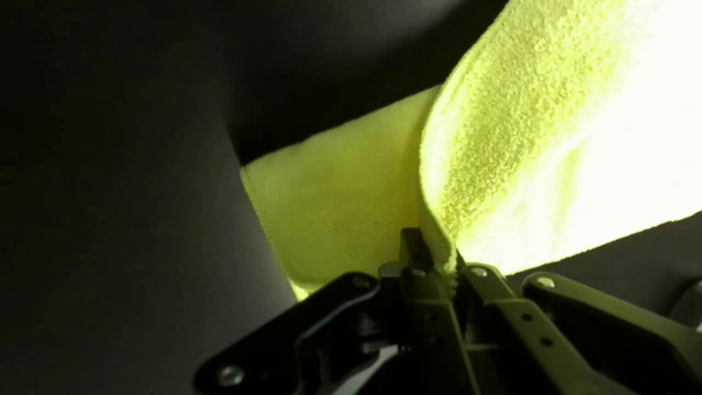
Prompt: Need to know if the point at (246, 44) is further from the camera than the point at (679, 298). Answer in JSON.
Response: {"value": false}

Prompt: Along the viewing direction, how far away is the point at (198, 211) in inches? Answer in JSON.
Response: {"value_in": 9.3}

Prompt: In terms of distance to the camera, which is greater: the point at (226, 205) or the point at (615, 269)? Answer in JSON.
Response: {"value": "point at (615, 269)"}

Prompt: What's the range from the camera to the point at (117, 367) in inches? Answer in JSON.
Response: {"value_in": 11.5}

